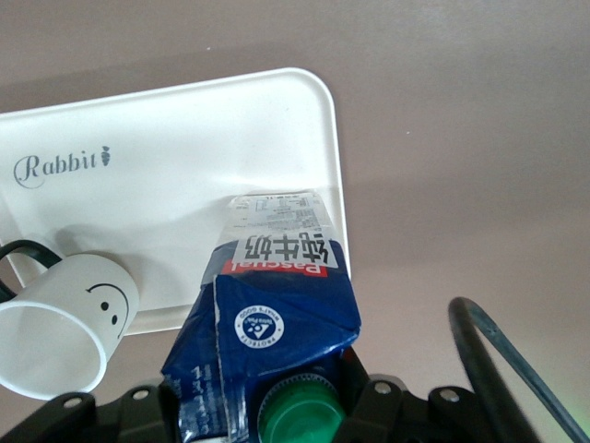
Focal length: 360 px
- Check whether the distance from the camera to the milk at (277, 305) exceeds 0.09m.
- yes
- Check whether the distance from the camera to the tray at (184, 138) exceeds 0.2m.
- yes
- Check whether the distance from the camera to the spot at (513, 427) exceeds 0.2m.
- no
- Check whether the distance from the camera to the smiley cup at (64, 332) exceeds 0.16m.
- yes
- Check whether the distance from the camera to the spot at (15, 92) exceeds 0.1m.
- yes
